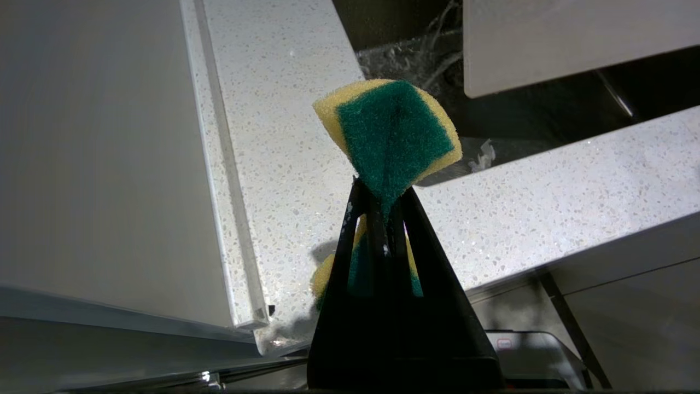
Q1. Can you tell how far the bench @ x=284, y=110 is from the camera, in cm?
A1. 33.7cm

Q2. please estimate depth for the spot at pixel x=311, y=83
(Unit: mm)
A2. 352mm

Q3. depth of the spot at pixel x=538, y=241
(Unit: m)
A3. 0.277m

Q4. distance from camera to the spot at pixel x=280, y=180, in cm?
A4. 30.4cm

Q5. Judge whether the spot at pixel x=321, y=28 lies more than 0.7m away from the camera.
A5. Nope

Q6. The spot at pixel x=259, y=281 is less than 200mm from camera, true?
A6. Nope

